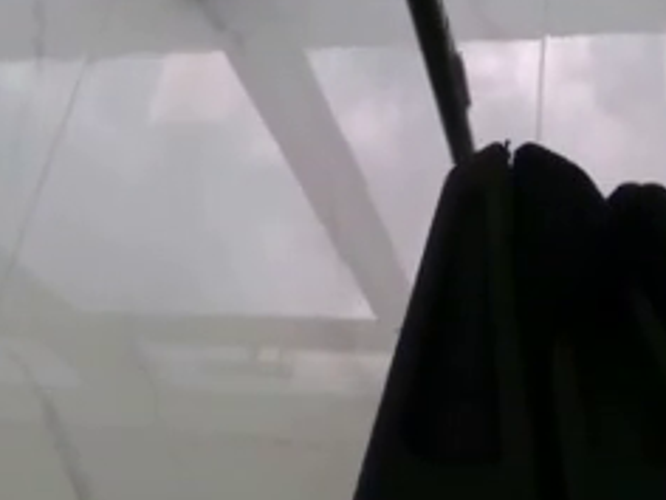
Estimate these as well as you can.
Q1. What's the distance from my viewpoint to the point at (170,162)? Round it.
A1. 5 ft

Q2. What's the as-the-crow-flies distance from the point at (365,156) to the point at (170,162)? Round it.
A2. 1 ft

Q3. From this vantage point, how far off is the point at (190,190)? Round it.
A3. 5 ft

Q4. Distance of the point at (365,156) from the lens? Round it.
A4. 4 ft

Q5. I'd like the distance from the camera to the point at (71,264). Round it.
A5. 5 ft

